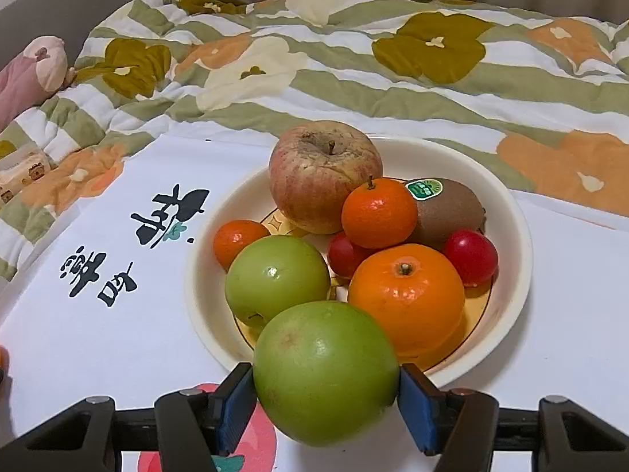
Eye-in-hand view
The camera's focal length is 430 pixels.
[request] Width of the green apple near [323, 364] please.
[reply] about 4.4cm
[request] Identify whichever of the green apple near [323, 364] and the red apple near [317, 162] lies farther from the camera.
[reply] the red apple
